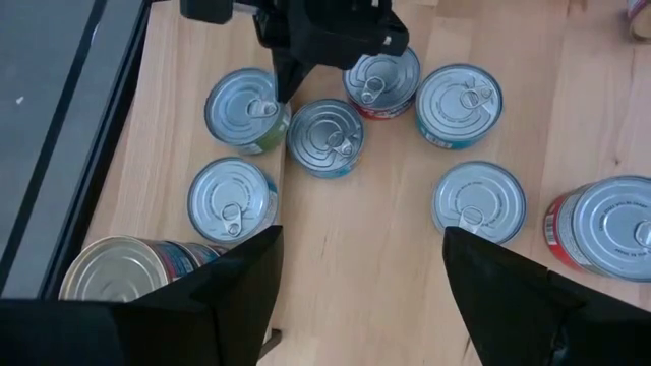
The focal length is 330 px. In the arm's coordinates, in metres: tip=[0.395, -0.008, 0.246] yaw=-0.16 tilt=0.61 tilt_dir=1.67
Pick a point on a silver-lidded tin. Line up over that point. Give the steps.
Silver-lidded tin: at (382, 79)
Spot straight below the gripper: (380, 259)
Offset right in the image ≈ 0.010 m
Offset up in the image ≈ 0.178 m
Image right, in the arm's axes = (cos(yaw), sin(yaw)) = (cos(-0.16), sin(-0.16)) = (0.987, -0.159)
Image up, in the arm's axes = (-sin(yaw), cos(yaw)) = (0.159, 0.987)
Move = offset right × image right + offset up × image up = 0.010 × (0.987, -0.159) + 0.178 × (0.159, 0.987) = (0.038, 0.174) m
Goal = tip + move = (0.395, -0.008) + (0.038, 0.174) = (0.433, 0.166) m
Distance to move = √(0.038² + 0.174²) = 0.178 m
Lined up before the move (within 0.02 m)? 0.178 ≥ 0.02, so no
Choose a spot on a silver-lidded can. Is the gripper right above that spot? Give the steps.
Silver-lidded can: at (478, 199)
Spot straight below the gripper: (380, 259)
Offset right in the image ≈ 0.096 m
Offset up in the image ≈ 0.055 m
Image right, in the arm's axes = (cos(yaw), sin(yaw)) = (cos(-0.16), sin(-0.16)) = (0.987, -0.159)
Image up, in the arm's axes = (-sin(yaw), cos(yaw)) = (0.159, 0.987)
Move = offset right × image right + offset up × image up = 0.096 × (0.987, -0.159) + 0.055 × (0.159, 0.987) = (0.103, 0.039) m
Goal = tip + move = (0.395, -0.008) + (0.103, 0.039) = (0.498, 0.031) m
Distance to move = √(0.103² + 0.039²) = 0.110 m
Lined up (within 0.02 m)? 0.110 ≥ 0.02, so no
